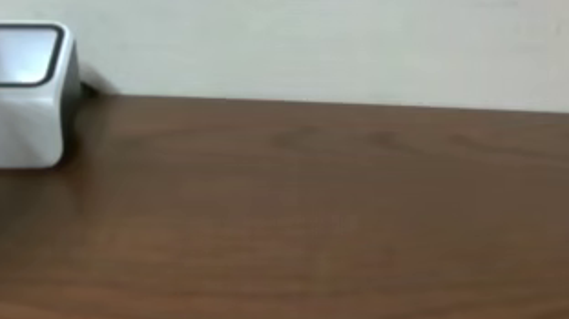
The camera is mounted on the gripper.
| point (300,277) depth | 37 centimetres |
| point (518,26) observed depth | 58 centimetres |
| distance from camera to the scanner at (15,95) | 45 centimetres |
| point (378,223) camera depth | 43 centimetres |
| distance camera to point (254,144) | 53 centimetres |
| nearer of point (458,70) and point (192,246) | Point (192,246) |
| true distance the scanner at (15,95) to point (378,223) | 29 centimetres |
